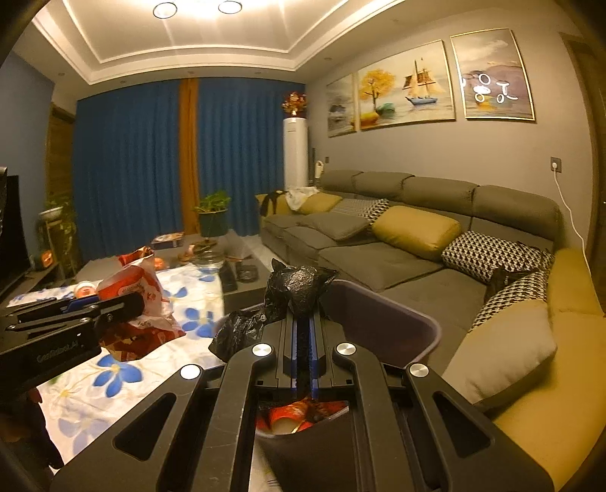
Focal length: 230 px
**For this image, is the dark purple trash bin less than 0.5 ft away from the camera?**
no

**Can the camera see the crumpled black plastic bag right now?**
yes

**What's the distance to point <164, 211> from the camera position in feet? Tell me briefly.**
Looks like 9.0 ft.

**How far is point <371, 67> from where the picture was taken in feet? Tell me briefly.**
Maybe 6.2 ft.

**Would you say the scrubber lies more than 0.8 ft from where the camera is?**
I don't see any scrubber in this image.

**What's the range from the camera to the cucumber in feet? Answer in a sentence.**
I can't see the cucumber here.

